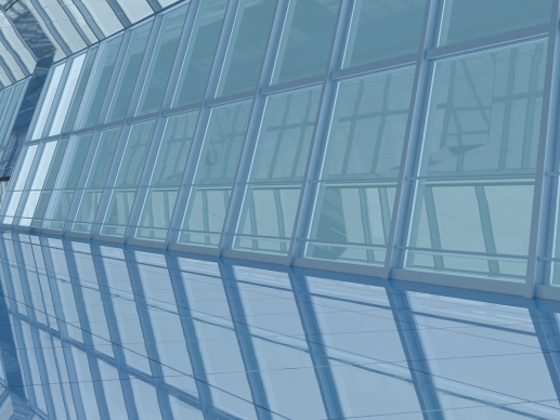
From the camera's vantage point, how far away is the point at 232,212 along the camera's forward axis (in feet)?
45.1

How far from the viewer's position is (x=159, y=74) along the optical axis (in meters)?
37.4

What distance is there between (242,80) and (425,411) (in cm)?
3401

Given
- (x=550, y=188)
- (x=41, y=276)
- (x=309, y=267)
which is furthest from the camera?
(x=309, y=267)

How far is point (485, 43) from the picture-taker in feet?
31.3

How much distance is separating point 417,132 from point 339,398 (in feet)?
21.6

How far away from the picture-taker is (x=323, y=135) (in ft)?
39.8

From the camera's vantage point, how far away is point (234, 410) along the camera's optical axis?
12.4 ft

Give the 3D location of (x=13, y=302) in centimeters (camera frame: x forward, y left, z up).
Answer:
(728, 195, -66)

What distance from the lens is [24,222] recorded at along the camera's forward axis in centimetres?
2282

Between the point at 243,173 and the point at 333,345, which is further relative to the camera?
the point at 243,173

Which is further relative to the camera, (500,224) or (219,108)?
(500,224)

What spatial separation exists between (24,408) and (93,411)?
26 centimetres

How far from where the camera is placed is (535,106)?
4804cm

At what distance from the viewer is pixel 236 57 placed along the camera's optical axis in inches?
1491

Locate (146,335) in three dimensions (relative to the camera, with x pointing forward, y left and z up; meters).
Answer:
(5.71, 0.75, -0.66)

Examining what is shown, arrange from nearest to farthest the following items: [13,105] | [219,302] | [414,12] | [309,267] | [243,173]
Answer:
[219,302] → [309,267] → [243,173] → [414,12] → [13,105]

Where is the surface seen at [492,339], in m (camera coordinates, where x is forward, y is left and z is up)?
(5.84, -1.15, -0.63)

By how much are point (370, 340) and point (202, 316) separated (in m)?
1.37

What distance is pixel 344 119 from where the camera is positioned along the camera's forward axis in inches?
1584

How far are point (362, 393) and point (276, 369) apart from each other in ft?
2.01

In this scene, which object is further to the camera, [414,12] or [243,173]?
[414,12]

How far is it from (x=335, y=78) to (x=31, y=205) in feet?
41.8
